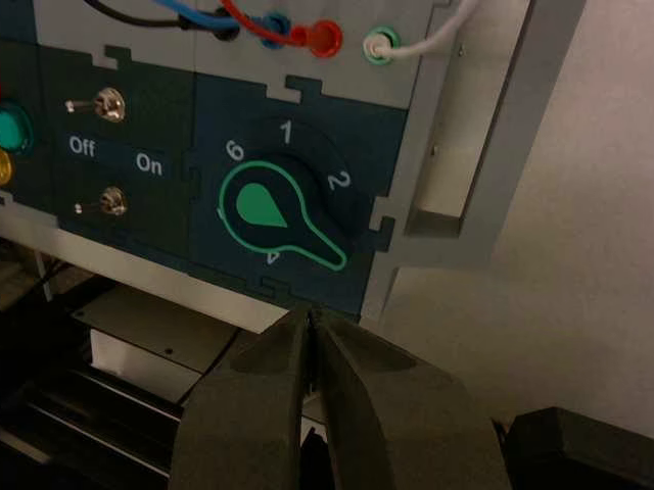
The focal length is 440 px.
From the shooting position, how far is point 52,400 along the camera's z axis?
390 mm

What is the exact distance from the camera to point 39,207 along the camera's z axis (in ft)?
0.846

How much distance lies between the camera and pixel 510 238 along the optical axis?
270 mm

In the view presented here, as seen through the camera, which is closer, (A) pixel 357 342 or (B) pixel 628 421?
(A) pixel 357 342

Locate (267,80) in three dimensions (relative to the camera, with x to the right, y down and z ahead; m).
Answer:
(-0.026, -0.071, 0.186)

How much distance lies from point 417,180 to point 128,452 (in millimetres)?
346

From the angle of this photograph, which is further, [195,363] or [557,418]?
[195,363]

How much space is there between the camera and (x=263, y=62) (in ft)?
0.604

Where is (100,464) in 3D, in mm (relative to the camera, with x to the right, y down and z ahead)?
(-192, 187, 348)

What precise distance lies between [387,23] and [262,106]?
62 millimetres

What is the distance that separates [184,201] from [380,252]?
0.104 meters

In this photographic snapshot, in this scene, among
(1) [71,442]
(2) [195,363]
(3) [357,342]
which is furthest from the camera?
(2) [195,363]

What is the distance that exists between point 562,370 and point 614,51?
7.38 inches

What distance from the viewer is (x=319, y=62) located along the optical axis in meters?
0.178

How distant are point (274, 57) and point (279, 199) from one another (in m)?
0.060

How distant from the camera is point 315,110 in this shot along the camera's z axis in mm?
186

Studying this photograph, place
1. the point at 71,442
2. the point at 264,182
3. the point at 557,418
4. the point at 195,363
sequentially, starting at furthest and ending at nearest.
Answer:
the point at 195,363, the point at 71,442, the point at 557,418, the point at 264,182

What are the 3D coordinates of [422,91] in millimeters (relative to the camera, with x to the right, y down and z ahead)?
(36, -59, 171)

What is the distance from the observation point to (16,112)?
0.756 ft

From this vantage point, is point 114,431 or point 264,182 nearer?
point 264,182

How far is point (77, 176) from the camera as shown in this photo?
0.238 meters

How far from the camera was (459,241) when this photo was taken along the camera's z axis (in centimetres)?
18.8

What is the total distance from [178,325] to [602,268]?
483 mm
